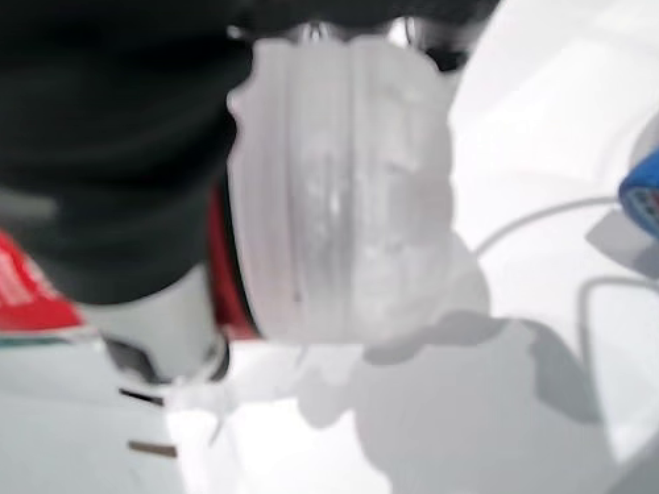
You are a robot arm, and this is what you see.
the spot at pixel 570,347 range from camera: 7.9in
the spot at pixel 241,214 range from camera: 3.2in
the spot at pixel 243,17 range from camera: 2.5in
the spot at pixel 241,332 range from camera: 3.9in
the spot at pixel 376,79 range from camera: 3.2in
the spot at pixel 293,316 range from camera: 3.6in
